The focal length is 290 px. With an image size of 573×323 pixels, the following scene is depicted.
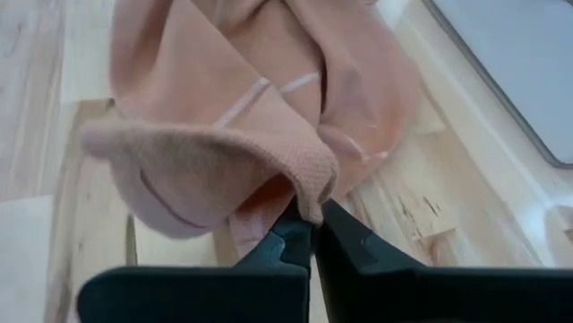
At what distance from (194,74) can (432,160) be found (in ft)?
0.667

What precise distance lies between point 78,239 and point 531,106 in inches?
14.97

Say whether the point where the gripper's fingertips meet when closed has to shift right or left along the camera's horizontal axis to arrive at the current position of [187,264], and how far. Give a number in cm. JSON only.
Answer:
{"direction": "left", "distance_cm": 6.8}

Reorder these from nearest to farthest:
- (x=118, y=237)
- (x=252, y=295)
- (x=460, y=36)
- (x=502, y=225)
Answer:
(x=252, y=295) < (x=118, y=237) < (x=502, y=225) < (x=460, y=36)

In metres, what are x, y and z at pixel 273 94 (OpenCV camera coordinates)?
(-0.009, -0.049, 0.210)

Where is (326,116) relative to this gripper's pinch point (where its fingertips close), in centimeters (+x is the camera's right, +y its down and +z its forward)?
(2.1, -5.4, 11.7)

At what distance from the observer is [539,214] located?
23.3 centimetres

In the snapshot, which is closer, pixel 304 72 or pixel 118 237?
pixel 118 237

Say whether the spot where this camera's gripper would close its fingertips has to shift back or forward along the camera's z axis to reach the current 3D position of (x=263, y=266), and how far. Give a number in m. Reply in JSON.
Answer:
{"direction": "back", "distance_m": 0.051}

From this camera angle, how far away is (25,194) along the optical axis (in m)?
0.172

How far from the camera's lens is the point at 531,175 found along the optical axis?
9.98 inches

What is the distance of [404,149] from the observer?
24.4 cm

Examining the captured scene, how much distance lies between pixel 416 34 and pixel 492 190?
19.9 cm

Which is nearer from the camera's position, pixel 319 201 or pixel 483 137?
pixel 319 201

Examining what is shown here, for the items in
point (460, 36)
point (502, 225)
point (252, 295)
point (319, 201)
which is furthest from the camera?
point (460, 36)

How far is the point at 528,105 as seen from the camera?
0.274 metres

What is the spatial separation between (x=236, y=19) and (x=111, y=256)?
212 mm

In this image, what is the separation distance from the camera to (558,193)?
248mm

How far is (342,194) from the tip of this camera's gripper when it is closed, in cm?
10.4

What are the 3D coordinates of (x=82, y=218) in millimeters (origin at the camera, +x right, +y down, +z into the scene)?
(-121, 33, 171)

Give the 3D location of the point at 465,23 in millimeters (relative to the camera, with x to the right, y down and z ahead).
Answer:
(202, -156, 325)

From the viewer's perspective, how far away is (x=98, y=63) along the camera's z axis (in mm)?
232

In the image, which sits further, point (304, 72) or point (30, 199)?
point (304, 72)

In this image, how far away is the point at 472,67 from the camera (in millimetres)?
321

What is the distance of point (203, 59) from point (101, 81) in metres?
0.083

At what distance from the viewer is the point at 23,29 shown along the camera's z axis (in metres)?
0.237

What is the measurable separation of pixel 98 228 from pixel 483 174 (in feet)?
0.951
